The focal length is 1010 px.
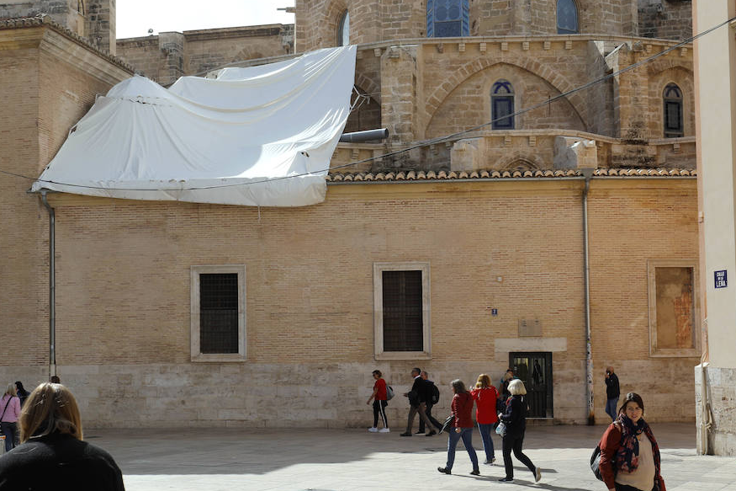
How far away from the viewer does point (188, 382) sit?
21.1 metres

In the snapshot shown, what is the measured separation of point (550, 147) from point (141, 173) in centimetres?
968

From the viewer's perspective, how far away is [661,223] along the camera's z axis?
21.1 metres

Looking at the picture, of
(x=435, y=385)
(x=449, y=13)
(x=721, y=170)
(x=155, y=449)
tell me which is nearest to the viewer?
(x=721, y=170)

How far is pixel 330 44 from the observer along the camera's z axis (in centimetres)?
3218

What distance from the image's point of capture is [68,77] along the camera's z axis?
77.6ft

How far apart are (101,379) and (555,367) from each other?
31.2 feet

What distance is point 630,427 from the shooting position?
6.96m

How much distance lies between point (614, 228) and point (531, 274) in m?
1.97

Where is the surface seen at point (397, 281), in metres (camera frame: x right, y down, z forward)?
(0.62, 0.76, 21.20)

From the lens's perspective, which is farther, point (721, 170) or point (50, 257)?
point (50, 257)

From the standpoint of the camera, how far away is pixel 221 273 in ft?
70.3

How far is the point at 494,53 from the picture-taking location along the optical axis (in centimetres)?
2746

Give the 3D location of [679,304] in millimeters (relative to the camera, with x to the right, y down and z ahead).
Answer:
(6495, 1232, 21178)

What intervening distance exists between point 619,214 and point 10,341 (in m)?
13.1

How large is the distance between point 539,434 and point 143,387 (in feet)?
27.2

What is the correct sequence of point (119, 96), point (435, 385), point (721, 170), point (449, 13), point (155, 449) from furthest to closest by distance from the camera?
point (449, 13)
point (119, 96)
point (435, 385)
point (155, 449)
point (721, 170)

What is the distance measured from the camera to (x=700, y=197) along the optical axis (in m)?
14.9

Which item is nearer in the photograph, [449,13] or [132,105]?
[132,105]

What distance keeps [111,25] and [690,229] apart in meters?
17.8

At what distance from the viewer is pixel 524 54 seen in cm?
2752

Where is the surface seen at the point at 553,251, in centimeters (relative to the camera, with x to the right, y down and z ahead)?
(382, 12, 2092)
